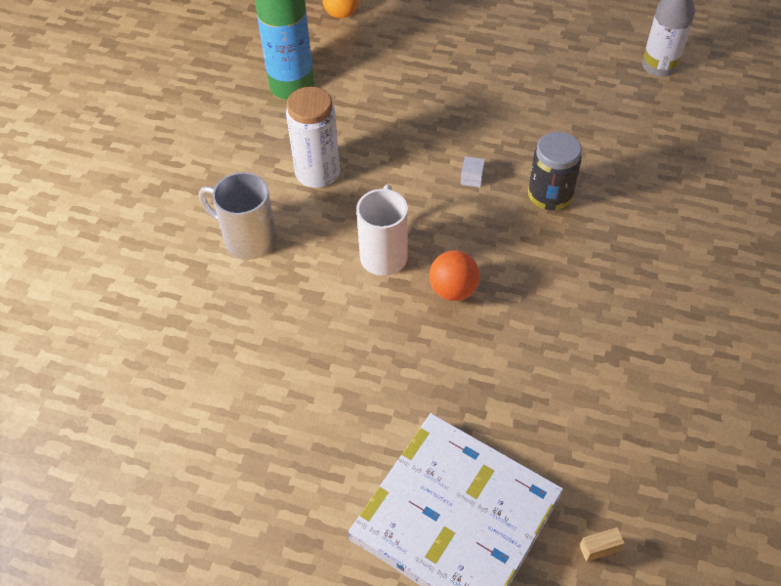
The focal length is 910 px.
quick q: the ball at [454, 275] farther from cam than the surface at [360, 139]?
nope

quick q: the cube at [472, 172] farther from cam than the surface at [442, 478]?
yep

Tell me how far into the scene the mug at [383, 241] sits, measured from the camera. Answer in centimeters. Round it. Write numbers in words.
one hundred twenty-four centimetres

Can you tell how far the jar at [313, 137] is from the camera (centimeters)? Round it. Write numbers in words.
one hundred thirty centimetres

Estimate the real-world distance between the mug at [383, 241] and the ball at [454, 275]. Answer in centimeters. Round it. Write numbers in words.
eleven centimetres

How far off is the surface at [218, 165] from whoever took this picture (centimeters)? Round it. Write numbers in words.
one hundred forty-three centimetres

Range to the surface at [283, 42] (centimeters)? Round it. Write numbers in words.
one hundred forty-one centimetres

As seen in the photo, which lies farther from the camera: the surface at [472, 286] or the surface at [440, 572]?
the surface at [472, 286]

